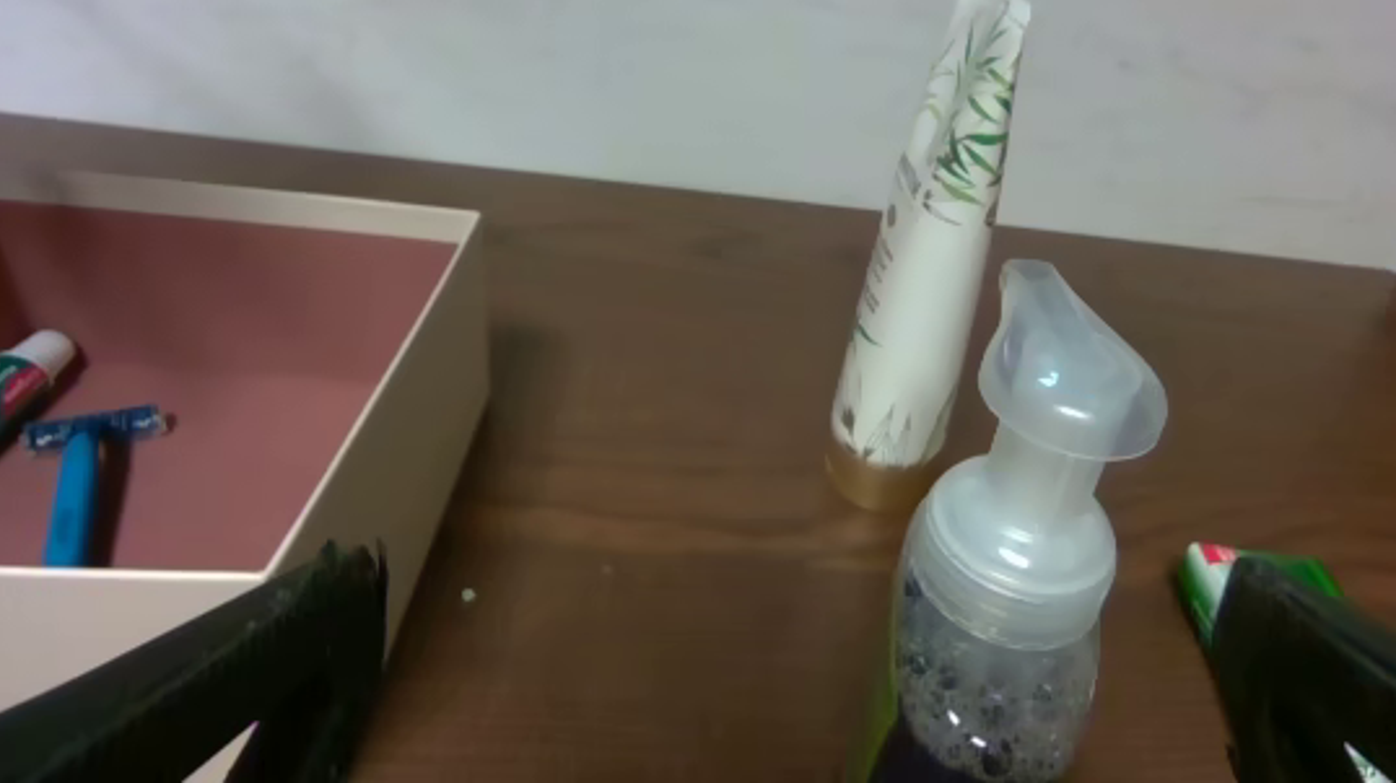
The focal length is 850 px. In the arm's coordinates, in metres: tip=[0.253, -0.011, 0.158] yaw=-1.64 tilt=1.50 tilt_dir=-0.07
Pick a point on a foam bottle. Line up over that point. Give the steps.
Foam bottle: pixel (1015, 576)
Spot straight below the gripper: below the picture
Error right in the picture: about 0.047 m
Error up in the picture: about 0.053 m
Picture right, in the arm's axes = (cos(yaw), sin(yaw)) = (cos(-1.64), sin(-1.64)) = (-0.069, -0.998)
Picture up, in the arm's axes = (-sin(yaw), cos(yaw)) = (0.998, -0.069)
Move = error right * picture right + error up * picture up = 0.047 * (-0.069, -0.998) + 0.053 * (0.998, -0.069) = (0.050, -0.051) m
Goal = tip + move = (0.253, -0.011) + (0.050, -0.051) = (0.303, -0.062) m
Distance to move = sqrt(0.050^2 + (-0.051)^2) = 0.071 m
Lined up to begin with (within 0.02 m)? 0.071 >= 0.02, so no
